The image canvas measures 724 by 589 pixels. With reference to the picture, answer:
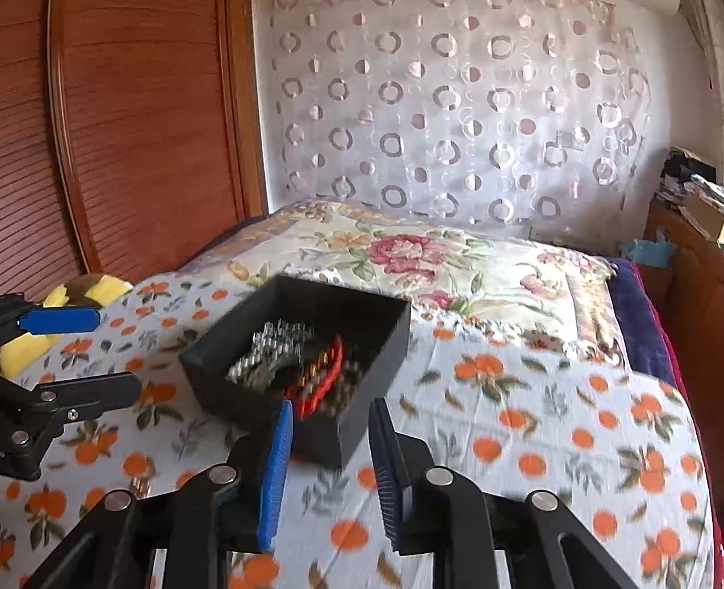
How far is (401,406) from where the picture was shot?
249mm

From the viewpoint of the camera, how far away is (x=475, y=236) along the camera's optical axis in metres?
1.269

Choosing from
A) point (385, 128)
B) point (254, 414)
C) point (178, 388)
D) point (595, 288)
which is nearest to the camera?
point (254, 414)

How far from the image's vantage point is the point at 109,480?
17.5 cm

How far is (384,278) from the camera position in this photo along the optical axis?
101.2 centimetres

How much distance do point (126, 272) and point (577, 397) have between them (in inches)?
43.32

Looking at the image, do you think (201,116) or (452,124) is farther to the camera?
(452,124)

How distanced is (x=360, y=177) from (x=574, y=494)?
2143mm

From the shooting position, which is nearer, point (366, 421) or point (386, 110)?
point (366, 421)

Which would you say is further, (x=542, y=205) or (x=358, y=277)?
(x=542, y=205)

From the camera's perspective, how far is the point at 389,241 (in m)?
1.232

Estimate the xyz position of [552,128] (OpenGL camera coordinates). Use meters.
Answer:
(1.063, 0.929, -1.570)

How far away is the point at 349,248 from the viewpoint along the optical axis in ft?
3.896

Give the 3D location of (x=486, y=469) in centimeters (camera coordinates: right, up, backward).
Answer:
(8.4, -11.2, -19.8)

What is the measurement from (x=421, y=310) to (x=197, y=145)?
0.945m

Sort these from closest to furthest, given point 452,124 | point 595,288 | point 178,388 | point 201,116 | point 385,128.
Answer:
point 178,388 < point 595,288 < point 201,116 < point 452,124 < point 385,128

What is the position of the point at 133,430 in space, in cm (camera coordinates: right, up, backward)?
(-17.9, -10.5, -21.7)

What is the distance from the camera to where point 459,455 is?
0.209 meters

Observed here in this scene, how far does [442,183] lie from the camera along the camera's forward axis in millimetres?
1974

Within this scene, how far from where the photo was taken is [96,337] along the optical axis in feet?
1.058

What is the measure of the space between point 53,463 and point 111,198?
34.04 inches

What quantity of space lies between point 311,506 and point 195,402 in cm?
13.2

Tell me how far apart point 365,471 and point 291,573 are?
3.21 inches
